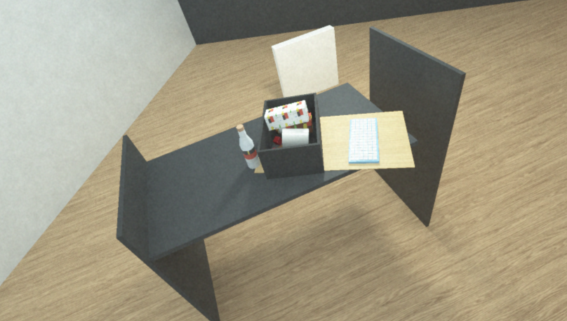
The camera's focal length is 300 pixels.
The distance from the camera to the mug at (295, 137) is 1.3 m.
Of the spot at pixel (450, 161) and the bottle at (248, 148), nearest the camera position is the bottle at (248, 148).
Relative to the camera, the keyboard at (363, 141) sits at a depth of 1.4 m.
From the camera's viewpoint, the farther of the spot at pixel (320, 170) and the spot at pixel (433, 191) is the spot at pixel (433, 191).
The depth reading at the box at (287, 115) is 1.3 m.
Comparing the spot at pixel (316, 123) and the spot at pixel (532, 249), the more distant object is the spot at pixel (532, 249).
